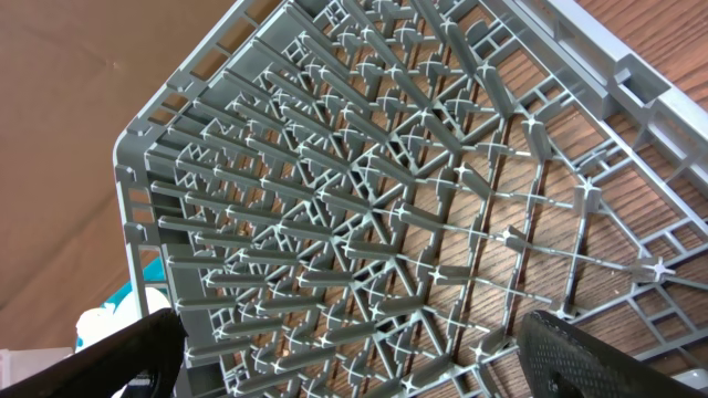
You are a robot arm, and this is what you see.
Q: How far apart are the jaw tips and the grey rack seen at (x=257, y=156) in inches?
A: about 15.6 in
